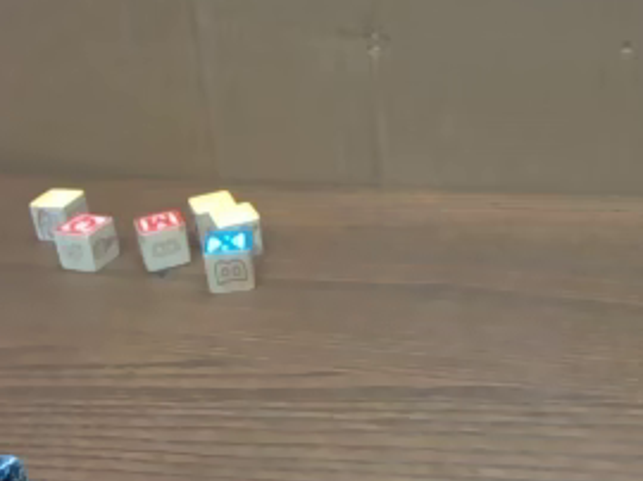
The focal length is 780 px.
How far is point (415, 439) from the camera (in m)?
0.375
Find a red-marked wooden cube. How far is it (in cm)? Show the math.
Pixel: (84, 236)
Edge pixels: (55, 242), (117, 242)
Apparent size = 117 - 55 = 62 px
True size: about 4.1 cm
Distance = focal length * true size / apparent size = 780 * 4.1 / 62 = 51.6 cm
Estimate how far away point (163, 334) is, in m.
0.470
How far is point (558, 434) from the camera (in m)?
0.374
